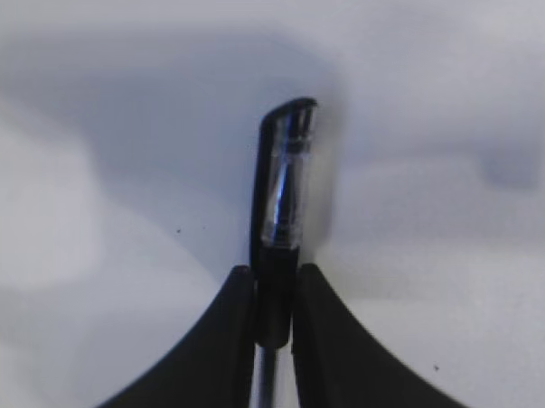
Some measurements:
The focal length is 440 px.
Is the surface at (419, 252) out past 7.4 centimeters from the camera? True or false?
True.
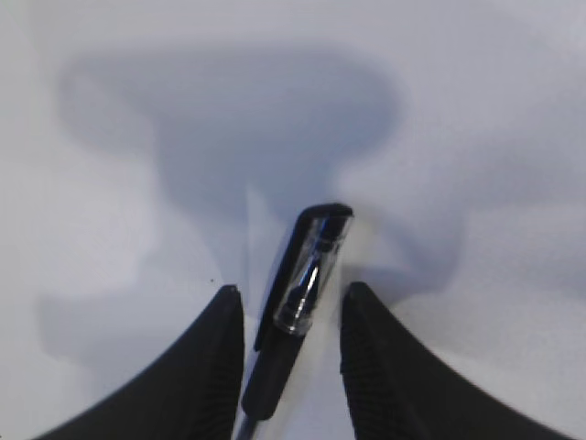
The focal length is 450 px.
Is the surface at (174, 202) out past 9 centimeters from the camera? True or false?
True.
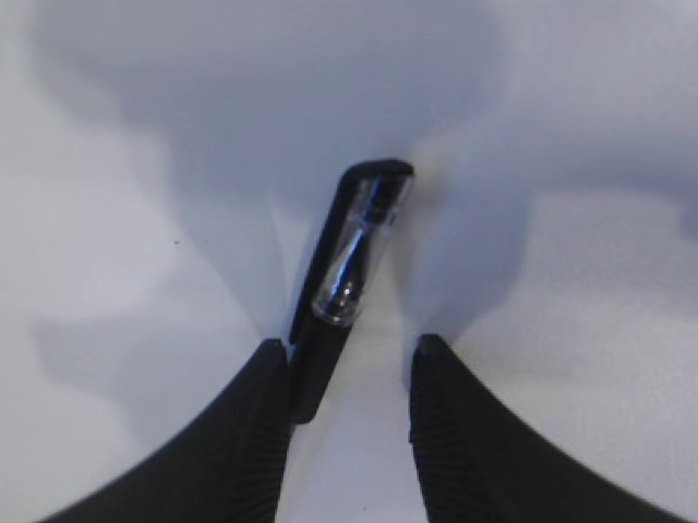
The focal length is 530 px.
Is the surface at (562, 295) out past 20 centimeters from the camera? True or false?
False.
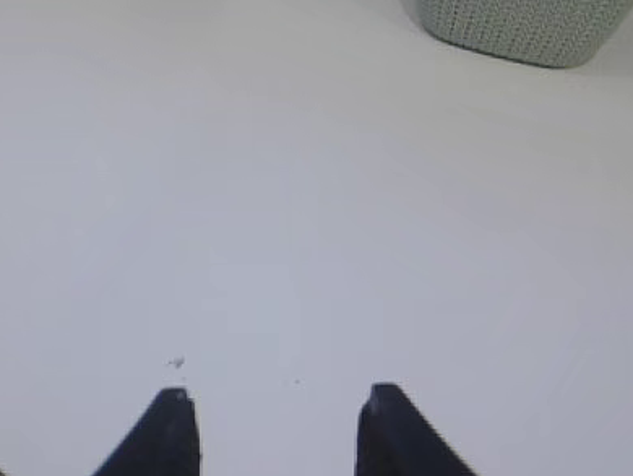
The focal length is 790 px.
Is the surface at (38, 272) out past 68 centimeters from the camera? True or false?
False.
